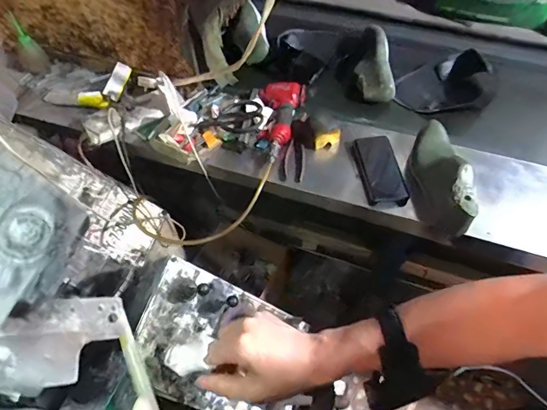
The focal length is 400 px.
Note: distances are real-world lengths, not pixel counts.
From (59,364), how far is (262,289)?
0.97 metres

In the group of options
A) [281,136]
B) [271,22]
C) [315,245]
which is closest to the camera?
[281,136]

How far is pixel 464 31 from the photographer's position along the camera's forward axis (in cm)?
111.1

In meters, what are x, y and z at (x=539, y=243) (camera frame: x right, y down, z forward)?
(0.498, 0.071, 0.753)

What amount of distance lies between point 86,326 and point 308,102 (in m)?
0.78

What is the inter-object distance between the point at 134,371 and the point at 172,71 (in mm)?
728

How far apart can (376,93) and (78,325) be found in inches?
33.41

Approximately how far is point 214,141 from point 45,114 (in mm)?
433

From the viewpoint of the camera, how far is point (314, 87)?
3.383 feet

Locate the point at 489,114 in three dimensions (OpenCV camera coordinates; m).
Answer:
(0.539, -0.226, 1.004)

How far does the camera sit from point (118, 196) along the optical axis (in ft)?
3.21

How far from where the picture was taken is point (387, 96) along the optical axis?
3.309 ft

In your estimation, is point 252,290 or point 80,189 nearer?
point 80,189

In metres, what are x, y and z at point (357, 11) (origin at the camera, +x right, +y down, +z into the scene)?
(0.250, -0.574, 1.198)

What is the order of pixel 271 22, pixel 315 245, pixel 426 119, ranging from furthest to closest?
pixel 315 245, pixel 271 22, pixel 426 119

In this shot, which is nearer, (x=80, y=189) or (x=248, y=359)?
(x=248, y=359)

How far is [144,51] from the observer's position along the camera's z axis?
3.203 ft

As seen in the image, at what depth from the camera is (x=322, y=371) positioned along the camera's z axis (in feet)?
1.36

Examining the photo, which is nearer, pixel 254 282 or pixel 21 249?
pixel 21 249

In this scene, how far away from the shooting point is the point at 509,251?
2.485 feet

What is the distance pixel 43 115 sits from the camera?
988 mm

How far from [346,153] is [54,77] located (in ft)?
2.57

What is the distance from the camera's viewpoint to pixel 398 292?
140.8 cm
